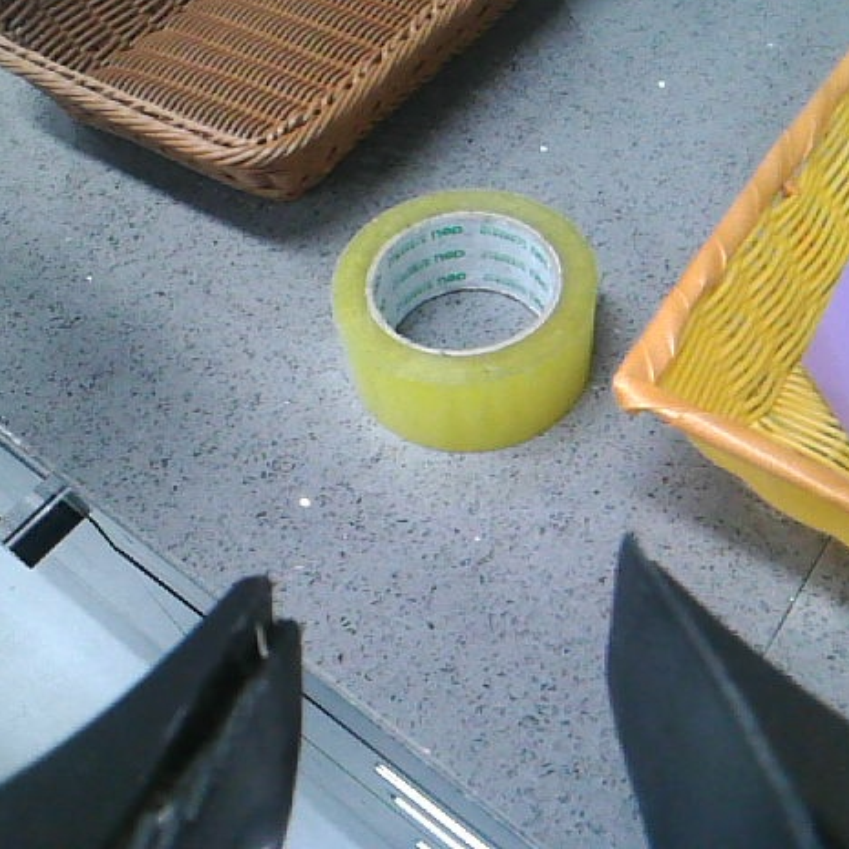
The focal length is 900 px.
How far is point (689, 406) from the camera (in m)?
0.28
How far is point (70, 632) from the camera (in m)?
1.25
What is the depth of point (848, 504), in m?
0.26
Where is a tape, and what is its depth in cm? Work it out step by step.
Position in the image: (439, 245)
Opposite edges: (465, 190), (465, 450)
Span in the image = 450 − 190 = 260 px
True span ≈ 11.8 cm
Distance from the camera = focal length × true span ÷ span in the image = 900 × 11.8 ÷ 260 = 40.8 cm
